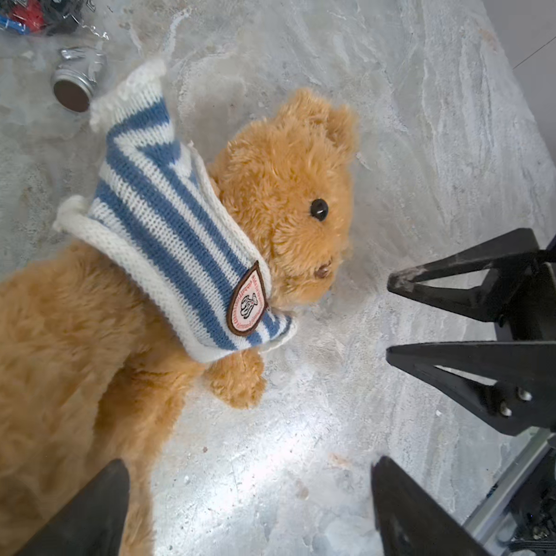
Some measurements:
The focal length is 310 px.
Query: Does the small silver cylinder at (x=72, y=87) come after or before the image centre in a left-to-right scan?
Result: before
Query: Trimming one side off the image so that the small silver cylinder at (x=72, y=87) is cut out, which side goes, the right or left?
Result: left
